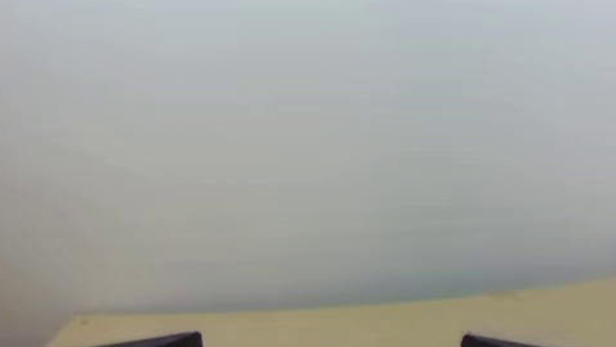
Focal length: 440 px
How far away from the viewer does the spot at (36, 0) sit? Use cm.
50.7 centimetres
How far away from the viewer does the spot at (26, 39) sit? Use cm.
51.1 centimetres
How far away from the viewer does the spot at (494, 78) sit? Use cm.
60.3 centimetres
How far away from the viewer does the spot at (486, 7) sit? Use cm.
58.9 centimetres
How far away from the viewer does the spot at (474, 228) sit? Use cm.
61.4 centimetres
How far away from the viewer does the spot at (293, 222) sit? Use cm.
57.8 centimetres
